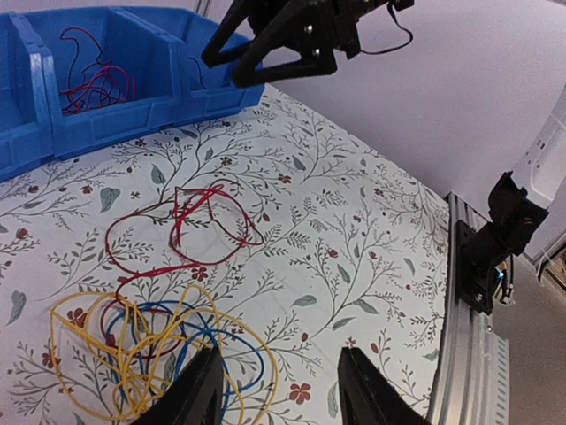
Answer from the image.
How far away from the viewer does the surface at [71, 130] sit in cm? Roughly is fine. Just the number.
22
Say the depth of the surface at [113, 12]. [cm] Roughly is fine. Just the number.
33
From the camera, how far is the surface at [496, 227] in cm? Roughly is fine. Just the number.
35
I'm wondering how far the surface at [499, 356] is from the surface at [71, 130]. [cm] Roughly is fine. Just the number.
54
The surface at [339, 294] is how far from the camera in cm? Roughly is fine. Just the number.
28
